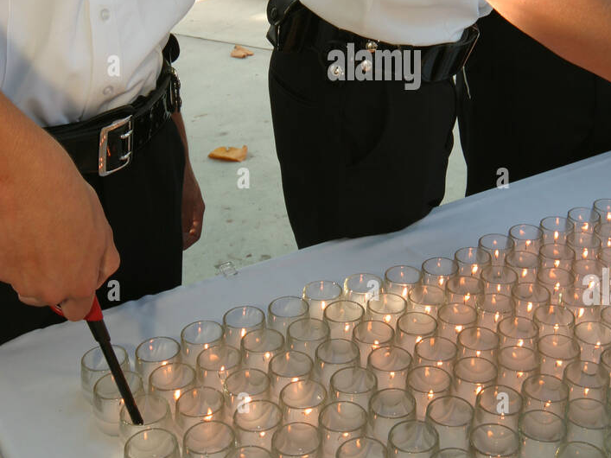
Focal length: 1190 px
The range from the camera to the black uniform pants @ (x=541, y=107) is 189 cm.
The range from the camera to the black leather belt @ (x=328, y=38) is 164 cm.
When pixel (x=72, y=108) and pixel (x=491, y=419) are compared by camera distance, the farther is pixel (x=72, y=108).
In this image, the depth of pixel (x=546, y=104) is roughly 189 cm.
In this image, the depth of pixel (x=126, y=14) is roughly 147 cm.
